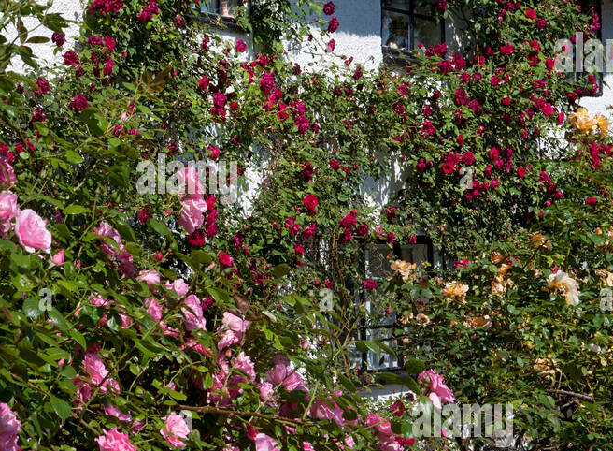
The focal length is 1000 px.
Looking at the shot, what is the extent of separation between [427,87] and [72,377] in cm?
519

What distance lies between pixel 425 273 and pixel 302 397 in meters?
3.55

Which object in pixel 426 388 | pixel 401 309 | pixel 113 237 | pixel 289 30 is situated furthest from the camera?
pixel 289 30

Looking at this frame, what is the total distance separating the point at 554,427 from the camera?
13.0ft

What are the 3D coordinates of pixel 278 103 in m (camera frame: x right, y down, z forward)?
(-0.16, -0.69, 5.65)

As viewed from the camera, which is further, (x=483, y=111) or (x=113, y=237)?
(x=483, y=111)

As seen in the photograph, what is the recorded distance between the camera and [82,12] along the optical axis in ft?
16.2

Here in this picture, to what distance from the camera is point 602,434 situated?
3.90 m

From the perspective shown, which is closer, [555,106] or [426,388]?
[426,388]

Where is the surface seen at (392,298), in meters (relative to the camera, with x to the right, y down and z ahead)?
(0.46, 0.40, 5.60)

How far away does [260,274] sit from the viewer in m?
4.83

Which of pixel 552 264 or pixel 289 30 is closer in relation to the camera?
pixel 552 264

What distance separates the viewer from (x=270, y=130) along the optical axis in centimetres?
567

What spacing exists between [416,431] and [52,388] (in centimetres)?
223

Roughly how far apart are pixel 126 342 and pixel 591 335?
2.43m

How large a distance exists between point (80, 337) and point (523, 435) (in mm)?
2725

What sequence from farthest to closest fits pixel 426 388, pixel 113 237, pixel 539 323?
1. pixel 539 323
2. pixel 426 388
3. pixel 113 237

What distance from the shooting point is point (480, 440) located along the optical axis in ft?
13.9

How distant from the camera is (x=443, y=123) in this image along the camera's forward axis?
22.7 feet

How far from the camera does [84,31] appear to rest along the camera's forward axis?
11.9ft

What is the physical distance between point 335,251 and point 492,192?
1.60 m

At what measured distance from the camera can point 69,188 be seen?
2625 mm

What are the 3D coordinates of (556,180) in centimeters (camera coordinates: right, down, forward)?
(181, -33, 758)
